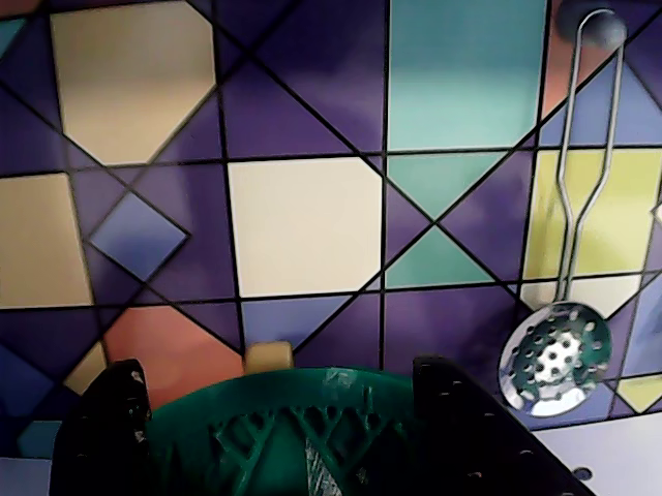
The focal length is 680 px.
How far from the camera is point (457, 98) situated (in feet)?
0.735

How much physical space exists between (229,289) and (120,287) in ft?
0.125

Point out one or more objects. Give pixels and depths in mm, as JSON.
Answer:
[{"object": "tiled backsplash", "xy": [301, 228], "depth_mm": 235}]

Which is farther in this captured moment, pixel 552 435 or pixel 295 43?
pixel 552 435

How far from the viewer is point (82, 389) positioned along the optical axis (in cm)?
25.3

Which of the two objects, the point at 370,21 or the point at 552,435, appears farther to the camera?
the point at 552,435

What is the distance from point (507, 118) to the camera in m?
0.230

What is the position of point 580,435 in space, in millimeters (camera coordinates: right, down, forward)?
(101, 86, 297)

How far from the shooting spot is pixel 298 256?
0.239 m

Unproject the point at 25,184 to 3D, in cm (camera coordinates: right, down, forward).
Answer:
(-10.8, -1.9, 21.5)

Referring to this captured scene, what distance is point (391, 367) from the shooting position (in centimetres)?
26.8

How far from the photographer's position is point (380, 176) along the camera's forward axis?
23.1 cm

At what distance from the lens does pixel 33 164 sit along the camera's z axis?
0.696 feet

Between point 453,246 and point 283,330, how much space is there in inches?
2.75

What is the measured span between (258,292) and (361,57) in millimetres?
90

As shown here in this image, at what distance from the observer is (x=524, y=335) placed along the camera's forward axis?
9.94 inches

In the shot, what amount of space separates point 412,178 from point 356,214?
0.023 m
